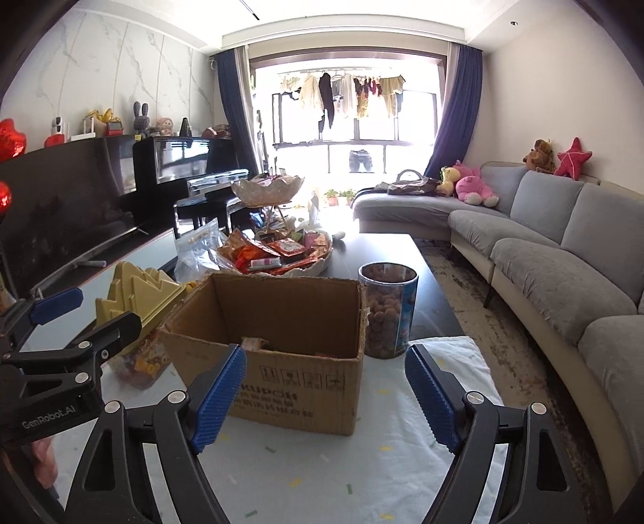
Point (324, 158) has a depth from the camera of 151 in.
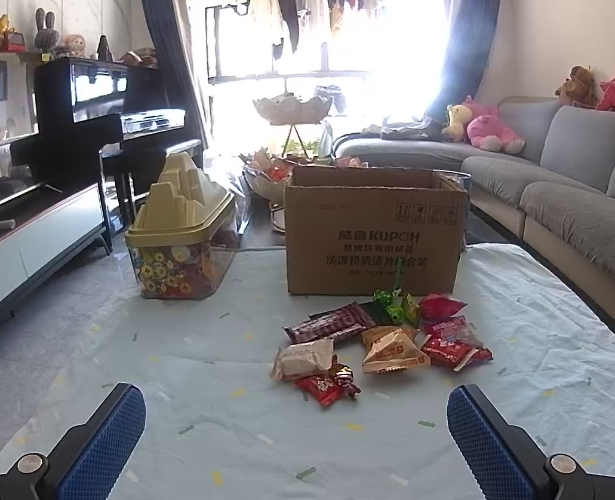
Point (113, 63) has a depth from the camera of 73 in.
